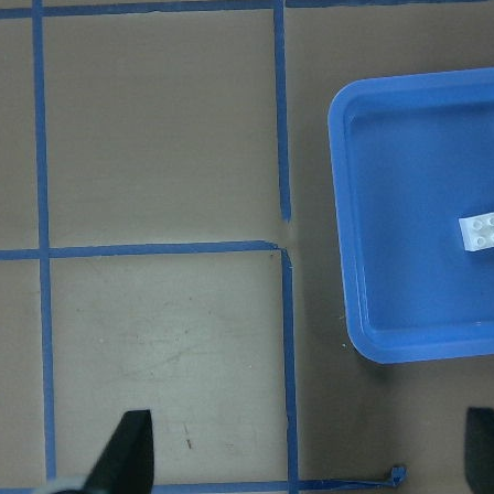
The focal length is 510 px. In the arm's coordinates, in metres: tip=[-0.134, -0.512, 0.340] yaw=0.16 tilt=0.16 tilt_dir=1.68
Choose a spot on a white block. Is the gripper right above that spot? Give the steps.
White block: pixel (483, 232)
Where the gripper would land: (285, 304)
Offset right in the picture ≈ 0.190 m
Offset up in the picture ≈ 0.067 m
Picture right, in the arm's axes = (cos(yaw), sin(yaw)) = (cos(0.16), sin(0.16)) = (0.987, 0.159)
Picture up, in the arm's axes = (-sin(yaw), cos(yaw)) = (-0.159, 0.987)
Move = offset right × picture right + offset up × picture up = 0.190 × (0.987, 0.159) + 0.067 × (-0.159, 0.987) = (0.177, 0.096) m
New position = tip + move = (-0.134, -0.512) + (0.177, 0.096) = (0.043, -0.416) m
Length of the move = √(0.177² + 0.096²) = 0.201 m
Lined up (within 0.02 m)? 0.201 ≥ 0.02, so no
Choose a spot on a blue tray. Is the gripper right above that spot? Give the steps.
Blue tray: pixel (435, 149)
Where the gripper would land: (285, 304)
Offset right in the picture ≈ 0.152 m
Offset up in the picture ≈ 0.151 m
Picture right, in the arm's axes = (cos(yaw), sin(yaw)) = (cos(0.16), sin(0.16)) = (0.987, 0.159)
Picture up, in the arm's axes = (-sin(yaw), cos(yaw)) = (-0.159, 0.987)
Move = offset right × picture right + offset up × picture up = 0.152 × (0.987, 0.159) + 0.151 × (-0.159, 0.987) = (0.126, 0.173) m
New position = tip + move = (-0.134, -0.512) + (0.126, 0.173) = (-0.008, -0.339) m
Length of the move = √(0.126² + 0.173²) = 0.214 m
Lined up (within 0.02 m)? 0.214 ≥ 0.02, so no
